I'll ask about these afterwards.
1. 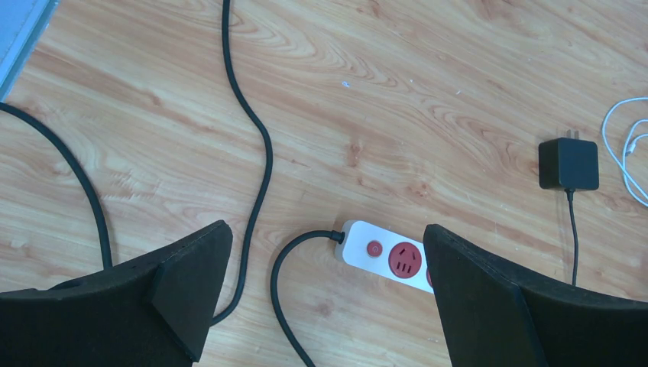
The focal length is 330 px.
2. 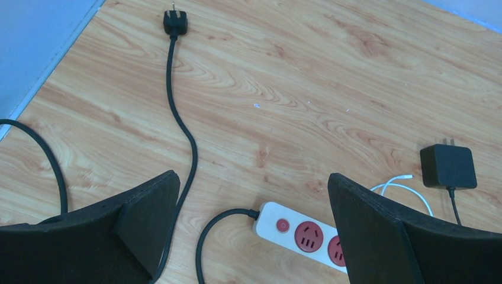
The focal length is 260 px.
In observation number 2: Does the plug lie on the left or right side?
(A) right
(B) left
(B) left
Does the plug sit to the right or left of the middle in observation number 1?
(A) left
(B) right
(B) right
